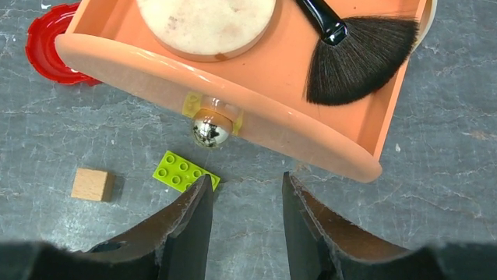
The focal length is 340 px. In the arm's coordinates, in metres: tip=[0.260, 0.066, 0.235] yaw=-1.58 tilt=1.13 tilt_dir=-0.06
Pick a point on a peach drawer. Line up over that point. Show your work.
Peach drawer: pixel (234, 105)
Where the gripper would land: (224, 207)
Offset right in the picture ≈ -0.006 m, after correcting for the viewing angle (in raw pixels, the point is right of the landing spot)
Offset up in the picture ≈ 0.033 m
Picture right, in the arm's axes = (cos(yaw), sin(yaw)) = (cos(-1.58), sin(-1.58)) = (-0.009, -1.000)
Picture up, in the arm's axes = (-sin(yaw), cos(yaw)) = (1.000, -0.009)
Move = offset right · picture right + offset up · picture up = -0.006 · (-0.009, -1.000) + 0.033 · (1.000, -0.009) = (0.033, 0.006) m
Goal = tip + move = (0.260, 0.066) + (0.033, 0.006) = (0.293, 0.072) m
Distance to move = √(0.033² + 0.006²) = 0.034 m
Lined up to begin with (within 0.02 m)? 0.034 ≥ 0.02, so no
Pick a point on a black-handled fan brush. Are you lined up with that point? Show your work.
Black-handled fan brush: pixel (358, 59)
Where the gripper would land: (224, 207)
Offset right in the picture ≈ 0.074 m
Offset up in the picture ≈ 0.084 m
Picture right, in the arm's axes = (cos(yaw), sin(yaw)) = (cos(-1.58), sin(-1.58)) = (-0.009, -1.000)
Picture up, in the arm's axes = (-sin(yaw), cos(yaw)) = (1.000, -0.009)
Move = offset right · picture right + offset up · picture up = 0.074 · (-0.009, -1.000) + 0.084 · (1.000, -0.009) = (0.083, -0.075) m
Goal = tip + move = (0.260, 0.066) + (0.083, -0.075) = (0.343, -0.009) m
Distance to move = √(0.083² + (-0.075)²) = 0.112 m
Lined up (within 0.02 m)? 0.112 ≥ 0.02, so no
